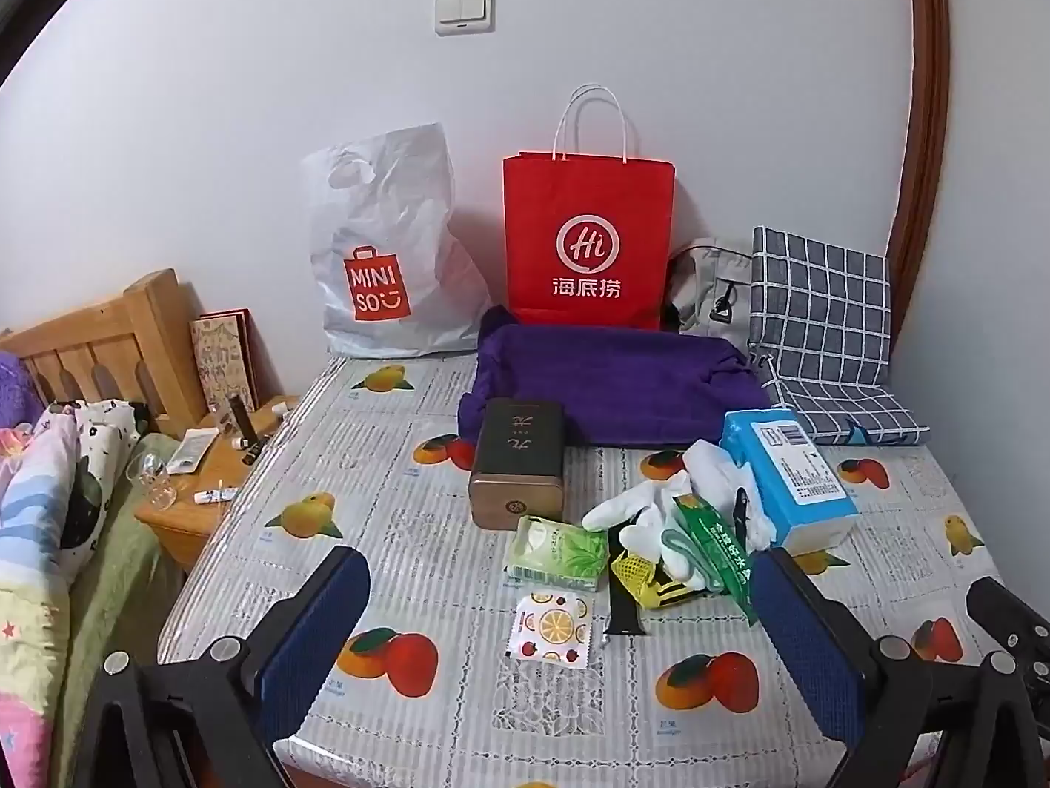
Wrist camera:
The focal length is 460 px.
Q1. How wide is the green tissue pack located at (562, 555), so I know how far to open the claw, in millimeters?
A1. 54 millimeters.

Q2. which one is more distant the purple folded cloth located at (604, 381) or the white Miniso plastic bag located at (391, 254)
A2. The purple folded cloth.

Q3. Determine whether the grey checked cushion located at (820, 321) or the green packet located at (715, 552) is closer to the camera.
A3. The green packet.

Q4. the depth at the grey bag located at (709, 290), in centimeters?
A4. 64 centimeters.

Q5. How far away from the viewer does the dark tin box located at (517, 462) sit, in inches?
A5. 15 inches.

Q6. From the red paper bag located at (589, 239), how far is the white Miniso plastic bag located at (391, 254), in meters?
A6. 0.26 meters.

